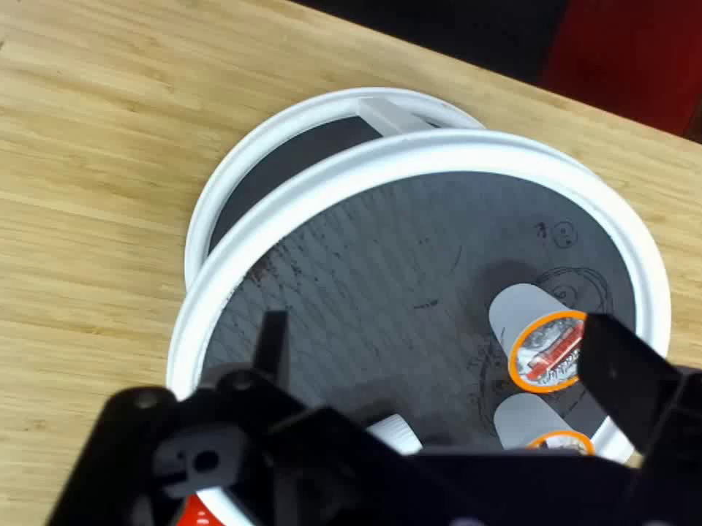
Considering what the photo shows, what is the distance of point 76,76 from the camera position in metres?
0.379

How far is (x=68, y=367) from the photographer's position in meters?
0.477

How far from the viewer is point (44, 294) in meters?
0.443

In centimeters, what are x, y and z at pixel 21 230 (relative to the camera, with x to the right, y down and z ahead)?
(-26.0, -2.6, 41.7)

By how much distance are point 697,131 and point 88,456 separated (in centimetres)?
182.3

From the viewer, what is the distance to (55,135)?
0.393 m

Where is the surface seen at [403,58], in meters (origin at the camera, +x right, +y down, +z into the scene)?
(0.041, -0.161, 0.422)

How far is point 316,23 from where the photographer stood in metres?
0.397

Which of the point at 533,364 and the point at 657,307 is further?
the point at 657,307

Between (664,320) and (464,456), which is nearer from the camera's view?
(464,456)

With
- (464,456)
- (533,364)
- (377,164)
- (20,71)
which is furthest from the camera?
(20,71)

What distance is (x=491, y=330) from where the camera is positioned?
12.67 inches

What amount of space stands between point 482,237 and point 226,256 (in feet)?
0.445

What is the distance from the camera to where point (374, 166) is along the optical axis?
10.16 inches

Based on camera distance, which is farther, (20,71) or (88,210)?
(88,210)

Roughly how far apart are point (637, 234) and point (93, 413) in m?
0.477

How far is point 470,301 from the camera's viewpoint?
0.309m

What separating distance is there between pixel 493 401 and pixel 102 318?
1.088 feet

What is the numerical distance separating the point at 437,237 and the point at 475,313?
0.058 metres

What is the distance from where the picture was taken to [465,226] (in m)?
0.286

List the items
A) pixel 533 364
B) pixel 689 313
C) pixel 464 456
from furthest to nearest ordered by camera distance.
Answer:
1. pixel 689 313
2. pixel 533 364
3. pixel 464 456

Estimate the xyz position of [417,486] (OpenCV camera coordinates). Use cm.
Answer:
(0.9, 3.2, 7.7)

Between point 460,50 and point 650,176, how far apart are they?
923 millimetres
